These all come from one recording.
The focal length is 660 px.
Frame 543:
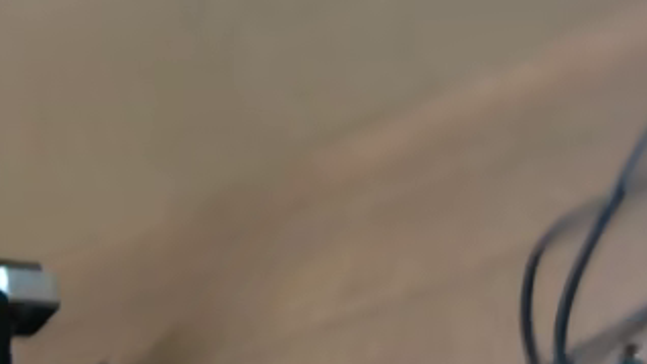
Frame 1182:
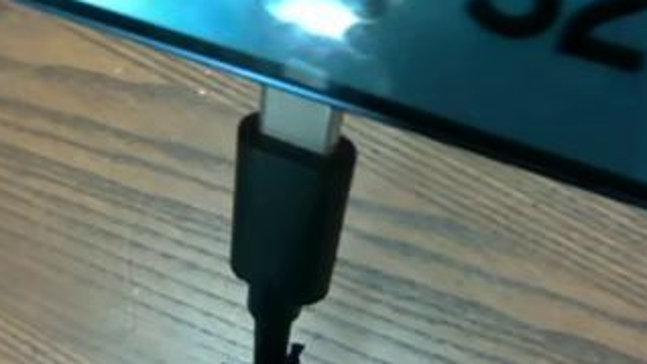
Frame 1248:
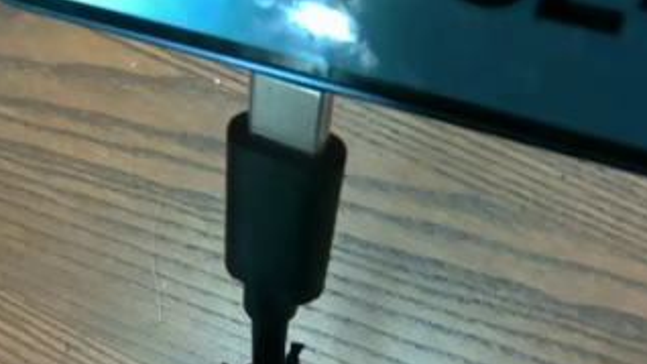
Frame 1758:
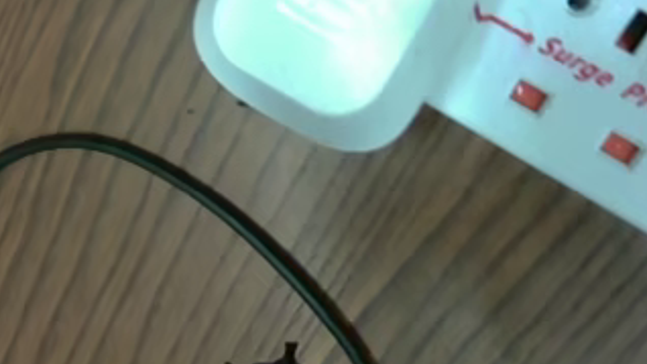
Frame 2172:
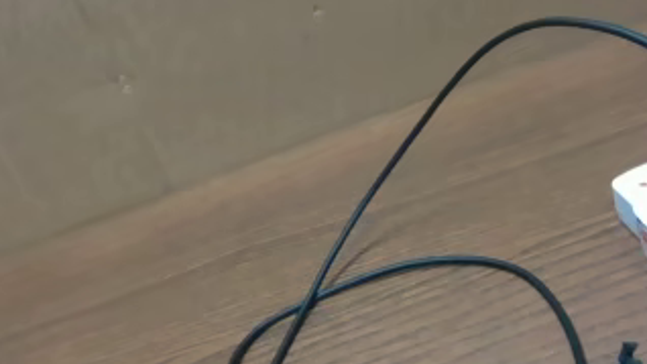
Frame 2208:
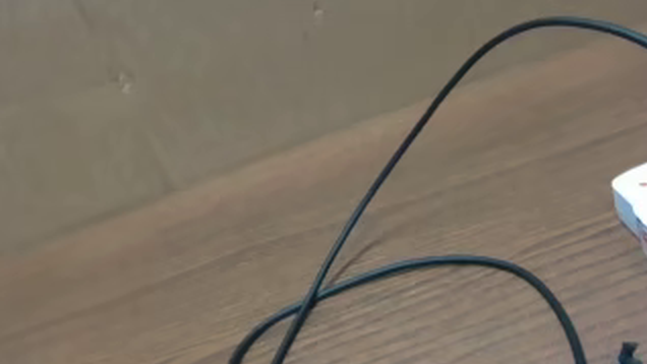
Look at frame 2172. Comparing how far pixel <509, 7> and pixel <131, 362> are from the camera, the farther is pixel <509, 7>.
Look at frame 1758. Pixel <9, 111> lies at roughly 0.206 m from the camera.
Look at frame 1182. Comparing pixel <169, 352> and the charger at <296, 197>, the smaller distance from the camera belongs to the charger at <296, 197>.
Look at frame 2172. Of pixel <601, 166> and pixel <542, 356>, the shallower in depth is pixel <542, 356>.
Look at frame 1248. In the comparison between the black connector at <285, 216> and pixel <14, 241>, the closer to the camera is the black connector at <285, 216>.
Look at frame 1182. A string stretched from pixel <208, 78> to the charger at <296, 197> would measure 0.154 m.
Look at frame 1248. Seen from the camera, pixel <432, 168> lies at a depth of 0.214 m.
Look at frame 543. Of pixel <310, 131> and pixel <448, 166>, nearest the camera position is pixel <448, 166>.
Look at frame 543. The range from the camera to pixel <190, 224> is 0.725 m.
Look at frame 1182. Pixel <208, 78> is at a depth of 0.225 m.
